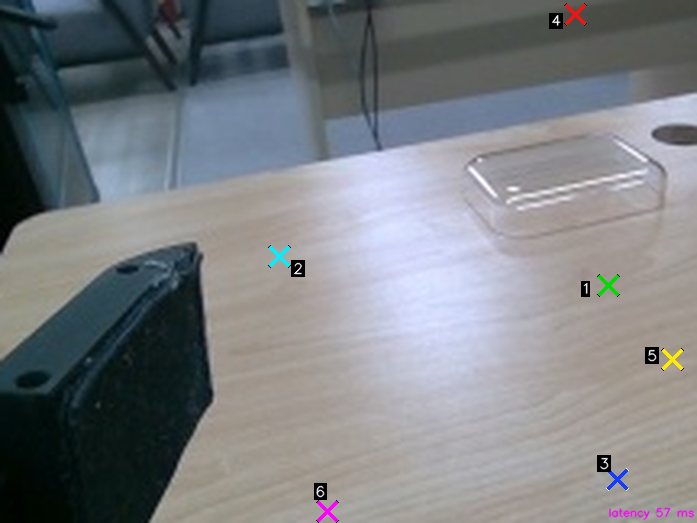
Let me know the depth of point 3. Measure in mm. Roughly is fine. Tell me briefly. Roughly 288 mm.
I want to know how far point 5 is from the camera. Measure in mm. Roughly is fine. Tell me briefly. 345 mm, roughly.
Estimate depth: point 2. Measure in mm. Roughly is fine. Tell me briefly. About 501 mm from the camera.
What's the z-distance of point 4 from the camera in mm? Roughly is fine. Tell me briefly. Somewhere near 1370 mm.
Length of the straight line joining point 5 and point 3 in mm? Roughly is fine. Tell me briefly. Best guess: 87 mm.
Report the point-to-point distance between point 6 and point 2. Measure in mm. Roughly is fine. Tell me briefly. Looks like 231 mm.
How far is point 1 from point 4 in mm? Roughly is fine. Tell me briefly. It comes to 1129 mm.
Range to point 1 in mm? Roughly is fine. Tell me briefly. Estimated at 407 mm.
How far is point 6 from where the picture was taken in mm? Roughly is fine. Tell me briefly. 302 mm.
